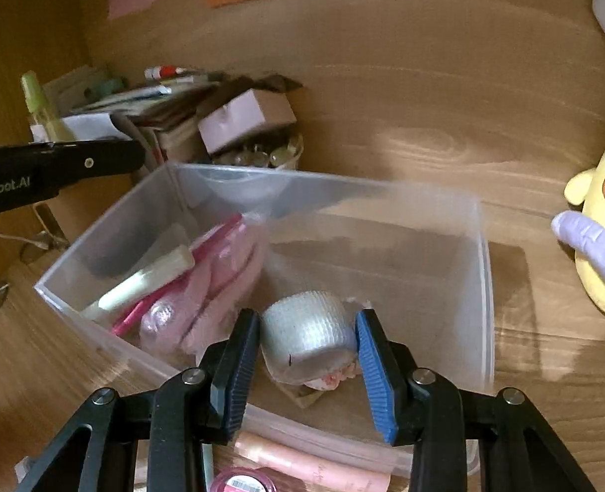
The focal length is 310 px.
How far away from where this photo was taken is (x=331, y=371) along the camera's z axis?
0.378ft

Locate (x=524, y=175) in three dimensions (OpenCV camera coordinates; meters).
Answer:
(0.225, -0.070, 0.246)

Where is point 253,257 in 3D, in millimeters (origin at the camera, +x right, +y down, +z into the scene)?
(-33, 8, 202)

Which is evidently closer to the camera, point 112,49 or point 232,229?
point 232,229

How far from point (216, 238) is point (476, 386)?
17.7cm

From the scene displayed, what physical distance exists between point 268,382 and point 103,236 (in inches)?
6.27

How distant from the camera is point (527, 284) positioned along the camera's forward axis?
203 mm

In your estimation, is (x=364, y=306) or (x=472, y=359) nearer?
(x=472, y=359)

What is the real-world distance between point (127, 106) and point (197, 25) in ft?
0.445

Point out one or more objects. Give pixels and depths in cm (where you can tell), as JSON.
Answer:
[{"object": "pale tube", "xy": [147, 284], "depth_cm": 17.4}, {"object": "clear plastic bin", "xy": [484, 261]}, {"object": "white bandage roll", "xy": [308, 336], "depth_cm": 10.7}, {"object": "pink tube", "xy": [310, 459], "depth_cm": 12.8}]

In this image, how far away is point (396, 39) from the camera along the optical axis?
219 millimetres

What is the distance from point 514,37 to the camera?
0.169m

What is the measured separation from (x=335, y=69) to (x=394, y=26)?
0.239ft

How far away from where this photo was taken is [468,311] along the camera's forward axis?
0.142 m

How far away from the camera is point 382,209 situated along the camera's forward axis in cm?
20.3

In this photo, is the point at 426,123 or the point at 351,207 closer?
the point at 351,207

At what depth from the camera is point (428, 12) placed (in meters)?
0.190

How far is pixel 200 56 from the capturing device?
294mm
